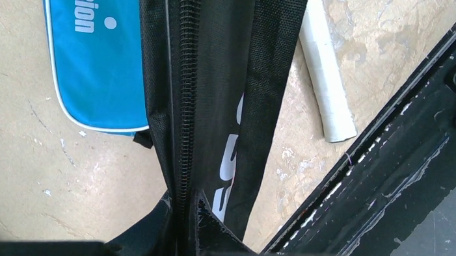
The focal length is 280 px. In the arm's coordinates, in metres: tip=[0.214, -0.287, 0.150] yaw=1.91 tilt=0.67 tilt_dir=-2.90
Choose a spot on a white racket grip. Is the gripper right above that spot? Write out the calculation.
White racket grip: pixel (339, 127)
Spot straight below the gripper: (183, 150)
Error right in the image ≈ 0.150 m
Error up in the image ≈ 0.026 m
Image right, in the arm's axes = (cos(yaw), sin(yaw)) = (cos(1.91), sin(1.91)) = (-0.333, 0.943)
Image up, in the arm's axes = (-sin(yaw), cos(yaw)) = (-0.943, -0.333)
Move = error right · image right + error up · image up = 0.150 · (-0.333, 0.943) + 0.026 · (-0.943, -0.333) = (-0.074, 0.133) m
New position = tip + move = (0.214, -0.287) + (-0.074, 0.133) = (0.140, -0.154) m
Distance to move = √((-0.074)² + 0.133²) = 0.152 m
Lined up (within 0.02 m)? 0.152 ≥ 0.02, so no
